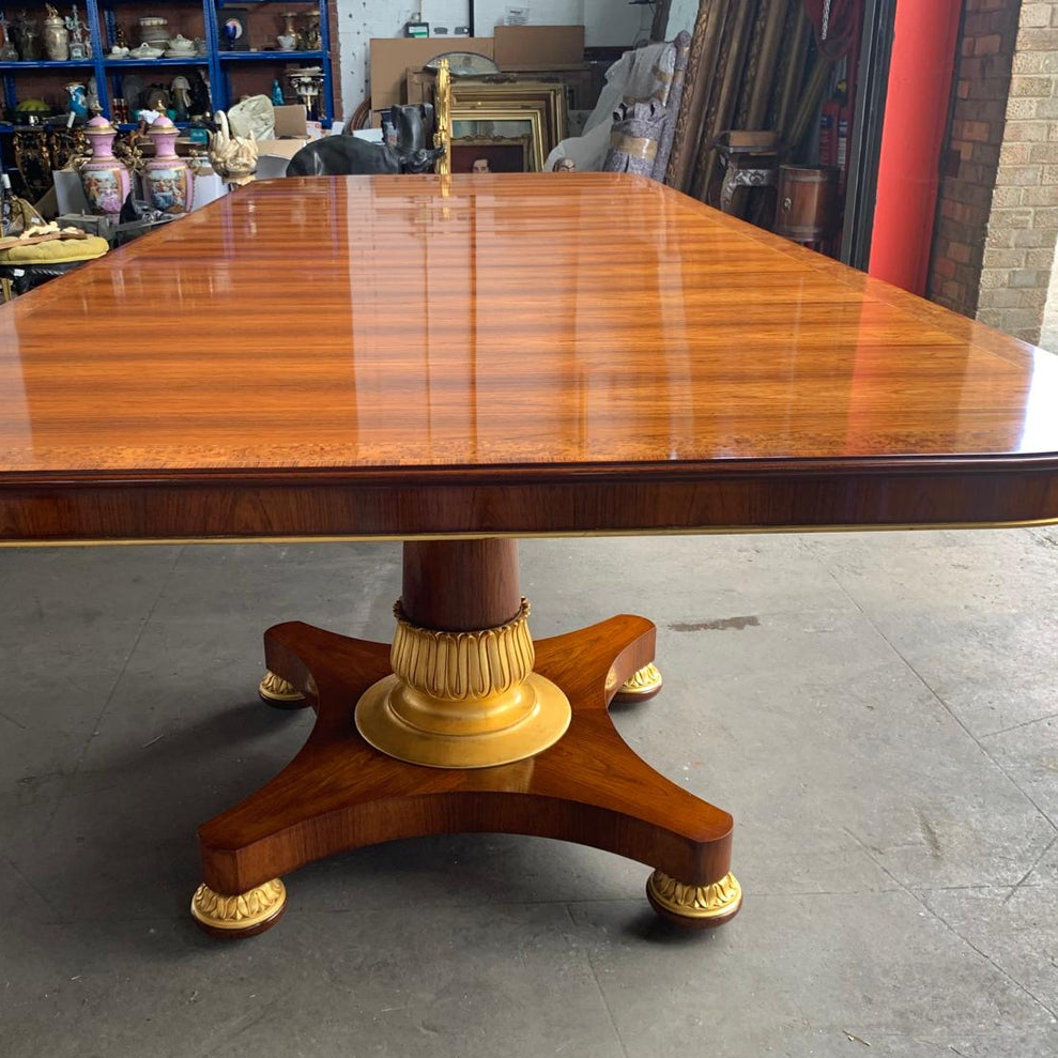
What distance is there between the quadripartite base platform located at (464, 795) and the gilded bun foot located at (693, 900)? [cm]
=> That's roughly 32.9cm.
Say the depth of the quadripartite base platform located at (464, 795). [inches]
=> Close to 81.8in.
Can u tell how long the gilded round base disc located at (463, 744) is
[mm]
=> Probably 290mm.
